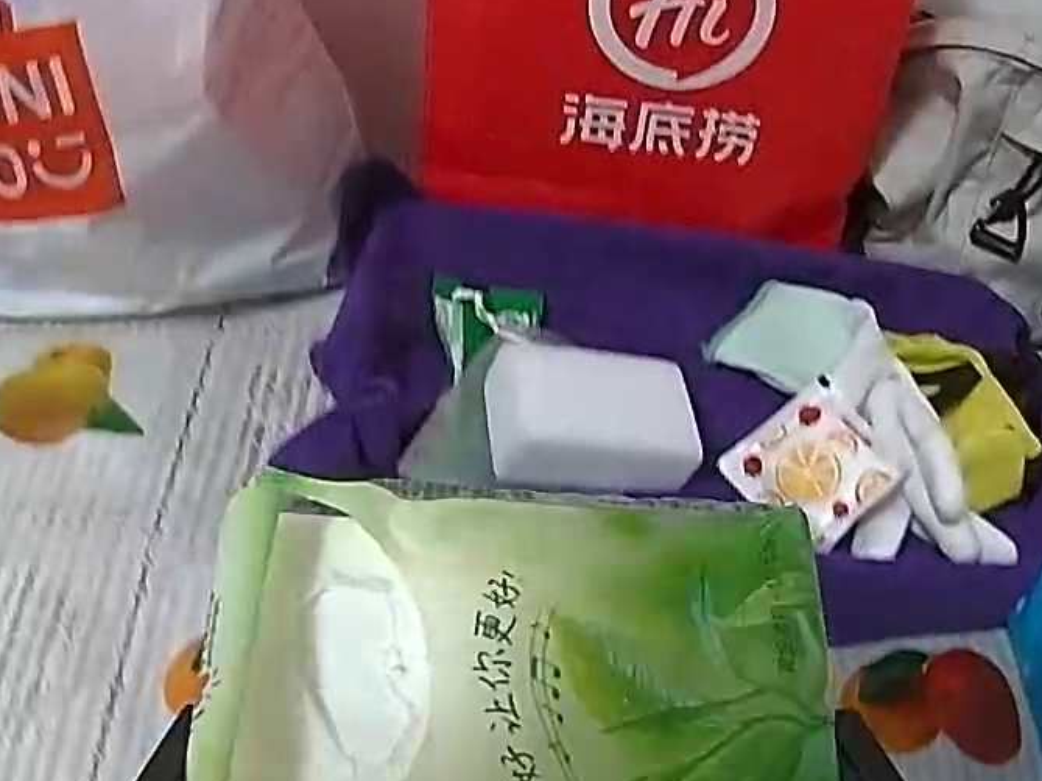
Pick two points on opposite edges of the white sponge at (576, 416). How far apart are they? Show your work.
Real size: about 8.5 cm
Opposite edges: (487, 412), (695, 422)
Apparent size = sqrt((695 - 487)^2 + (422 - 412)^2) = 208 px
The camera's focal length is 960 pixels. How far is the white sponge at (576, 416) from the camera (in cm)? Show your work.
Depth = focal length * real size / apparent size = 960 * 8.5 / 208 = 39.2 cm
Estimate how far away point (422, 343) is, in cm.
42.2
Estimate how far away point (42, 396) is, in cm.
39.2
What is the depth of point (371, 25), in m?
0.50
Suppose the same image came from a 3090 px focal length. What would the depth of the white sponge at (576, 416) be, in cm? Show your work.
Depth = focal length * real size / apparent size = 3090 * 8.5 / 208 = 126.3 cm
